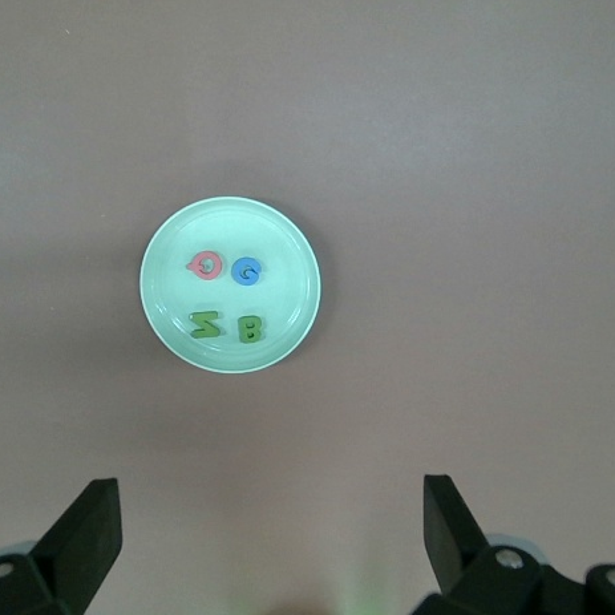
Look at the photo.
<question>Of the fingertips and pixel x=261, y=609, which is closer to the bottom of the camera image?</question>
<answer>Pixel x=261, y=609 is closer to the bottom edge than the fingertips.</answer>
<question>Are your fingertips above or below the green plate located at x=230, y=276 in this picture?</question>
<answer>In the picture, the fingertips are below the green plate located at x=230, y=276.</answer>
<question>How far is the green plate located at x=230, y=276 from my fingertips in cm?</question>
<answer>The straight-line distance between the gripper tips and the green plate located at x=230, y=276 is 43.6 centimeters.</answer>
